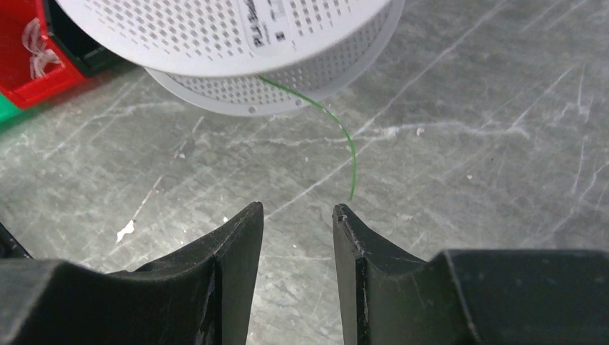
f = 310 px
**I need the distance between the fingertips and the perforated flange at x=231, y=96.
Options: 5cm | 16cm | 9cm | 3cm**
9cm

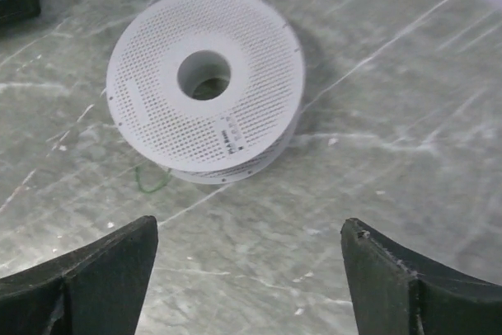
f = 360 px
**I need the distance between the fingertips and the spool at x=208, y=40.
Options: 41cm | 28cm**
28cm

